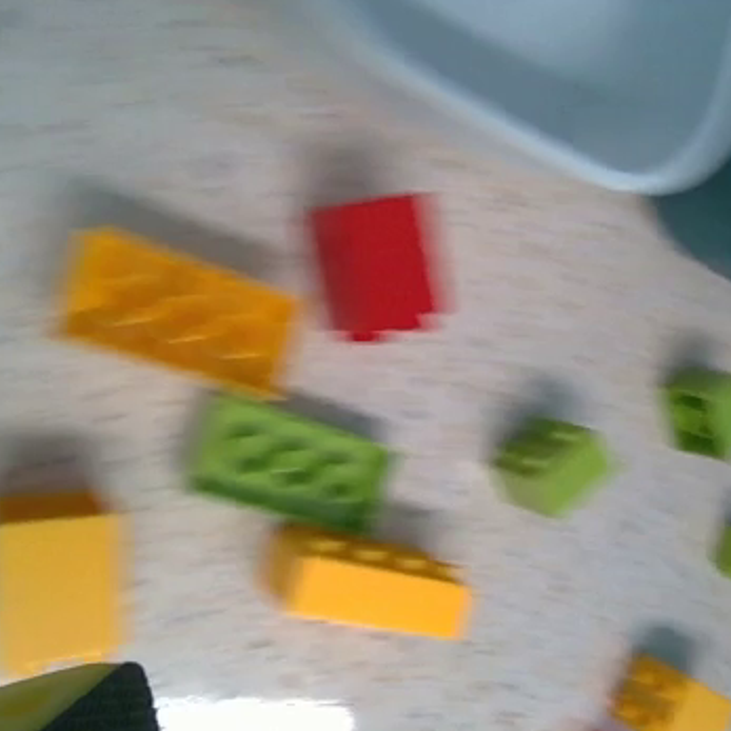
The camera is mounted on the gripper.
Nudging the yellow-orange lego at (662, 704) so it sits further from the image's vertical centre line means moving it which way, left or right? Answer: right
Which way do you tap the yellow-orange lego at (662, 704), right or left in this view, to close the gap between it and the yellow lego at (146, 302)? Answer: left
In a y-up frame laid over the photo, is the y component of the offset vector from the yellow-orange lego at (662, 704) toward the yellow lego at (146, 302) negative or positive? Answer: positive
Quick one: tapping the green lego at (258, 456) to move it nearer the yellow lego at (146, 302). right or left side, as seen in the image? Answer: right
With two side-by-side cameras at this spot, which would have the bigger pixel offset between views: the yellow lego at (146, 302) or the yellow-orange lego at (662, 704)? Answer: the yellow lego
